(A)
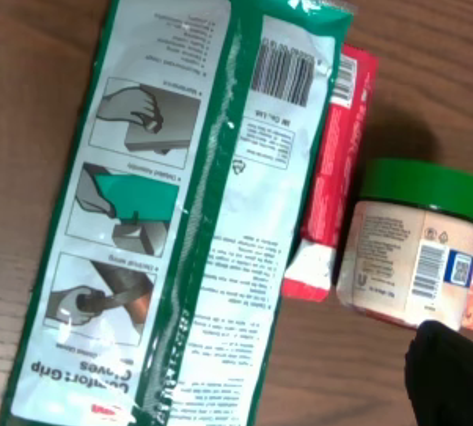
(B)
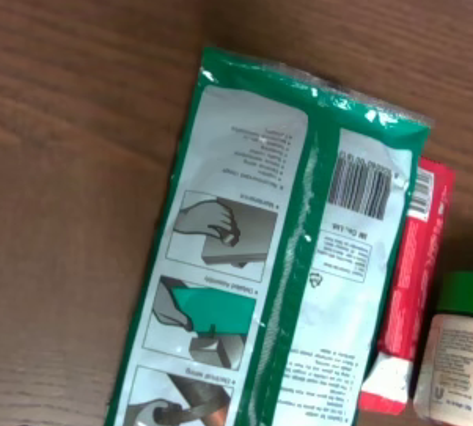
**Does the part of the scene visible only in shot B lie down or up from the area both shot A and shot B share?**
Up

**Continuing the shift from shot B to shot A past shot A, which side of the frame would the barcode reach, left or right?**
Left

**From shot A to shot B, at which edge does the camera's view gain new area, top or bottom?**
Top

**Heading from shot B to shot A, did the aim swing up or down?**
Down

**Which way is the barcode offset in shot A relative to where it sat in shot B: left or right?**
Left

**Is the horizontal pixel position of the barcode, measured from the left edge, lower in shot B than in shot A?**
No

